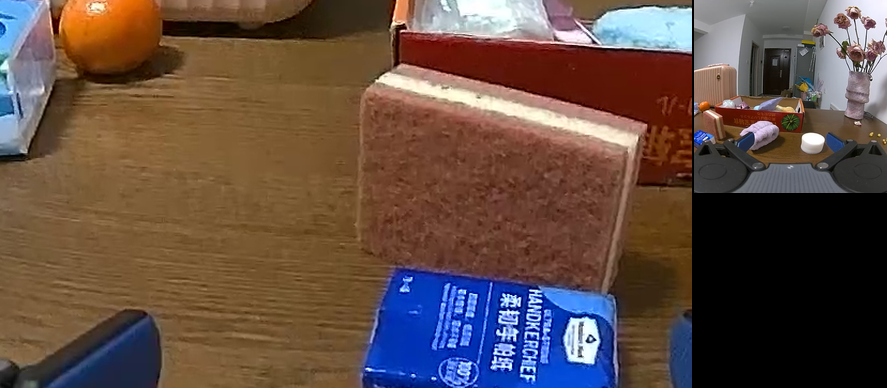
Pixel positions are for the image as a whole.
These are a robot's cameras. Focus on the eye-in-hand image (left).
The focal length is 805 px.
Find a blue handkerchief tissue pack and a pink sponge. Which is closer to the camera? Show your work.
Blue handkerchief tissue pack: at (490, 366), depth ≈ 22.2 cm
Pink sponge: at (495, 179), depth ≈ 27.4 cm
Comparison: 22.2 < 27.4
Closer to the camera: blue handkerchief tissue pack
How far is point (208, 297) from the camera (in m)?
0.284
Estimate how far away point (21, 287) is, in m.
0.278
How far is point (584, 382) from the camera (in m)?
0.217
